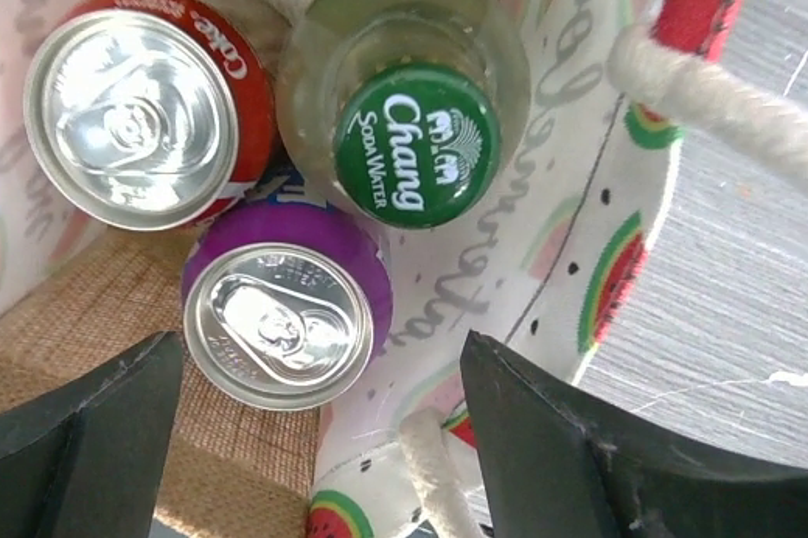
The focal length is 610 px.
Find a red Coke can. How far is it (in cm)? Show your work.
Location: (143, 104)
Edges: (65, 18), (230, 204)
Size in pixels = sqrt((230 - 65)^2 + (204 - 18)^2) = 249 px
True size: about 5.9 cm
Depth = focal length * true size / size in pixels = 610 * 5.9 / 249 = 14.5 cm
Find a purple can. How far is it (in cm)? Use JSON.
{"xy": [283, 314], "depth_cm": 16.7}
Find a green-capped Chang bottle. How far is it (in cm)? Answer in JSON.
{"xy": [407, 128], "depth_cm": 9.4}
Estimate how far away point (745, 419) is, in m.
0.307
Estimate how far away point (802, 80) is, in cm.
24.3
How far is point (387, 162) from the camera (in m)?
0.097
